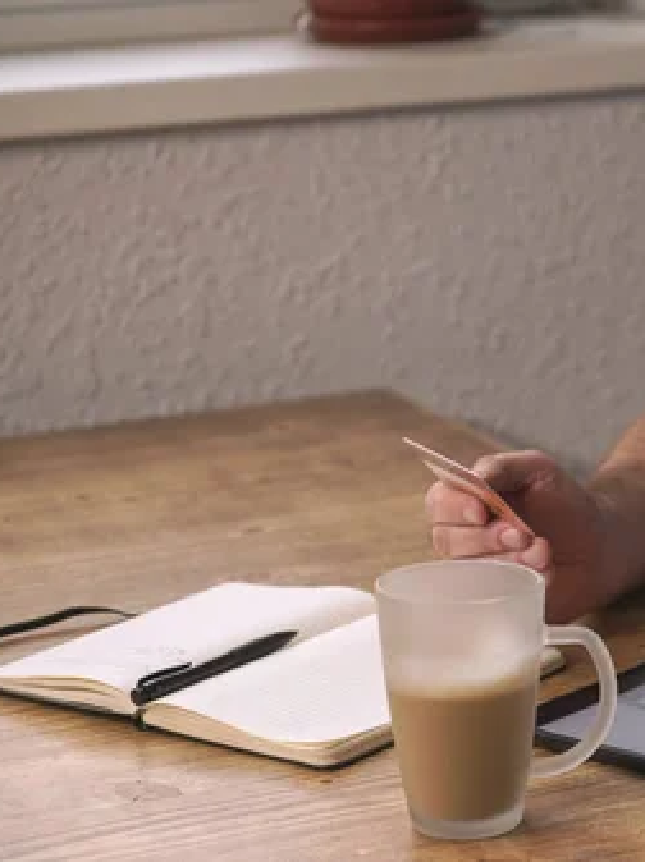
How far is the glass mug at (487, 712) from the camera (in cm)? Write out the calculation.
Edges: (494, 559), (494, 836)
True span across the view ≈ 13.7 cm
Span in pixels = 836 - 559 = 277 px
Focal length ≈ 3630 px
Distance from the camera = focal length · true span / span in pixels = 3630 · 13.7 / 277 = 179.5 cm
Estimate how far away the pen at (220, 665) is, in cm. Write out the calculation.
Edges: (130, 696), (296, 630)
True span across the view ≈ 10.0 cm
Span in pixels = √((296 - 130)² + (696 - 630)²) = 179 px
Distance from the camera = focal length · true span / span in pixels = 3630 · 10.0 / 179 = 202.8 cm
